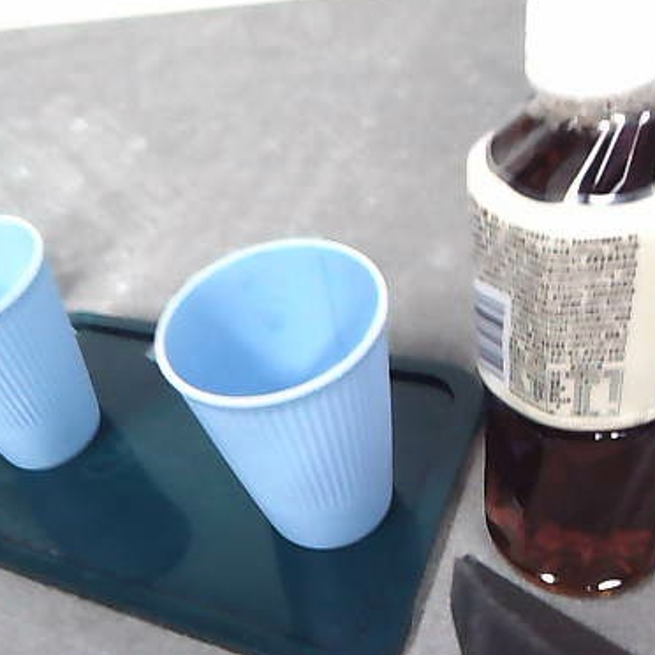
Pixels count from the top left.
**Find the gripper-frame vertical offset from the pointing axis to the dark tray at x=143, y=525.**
0.113 m down

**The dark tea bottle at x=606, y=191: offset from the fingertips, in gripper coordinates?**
0.085 m right, 0.051 m up, 0.075 m forward

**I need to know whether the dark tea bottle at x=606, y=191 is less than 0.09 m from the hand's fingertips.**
Nope

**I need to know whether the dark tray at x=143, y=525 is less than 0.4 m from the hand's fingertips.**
Yep

